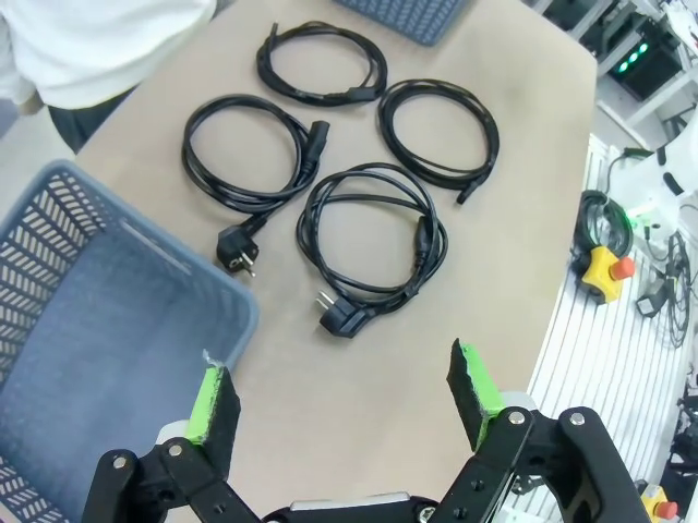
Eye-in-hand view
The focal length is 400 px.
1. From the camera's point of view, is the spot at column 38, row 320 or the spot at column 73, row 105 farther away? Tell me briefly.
The spot at column 73, row 105, I'd say.
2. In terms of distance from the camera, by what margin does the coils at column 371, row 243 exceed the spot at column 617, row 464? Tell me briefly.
35.4 centimetres behind.
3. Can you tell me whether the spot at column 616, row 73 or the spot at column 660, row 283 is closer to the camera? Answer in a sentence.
That's the spot at column 660, row 283.
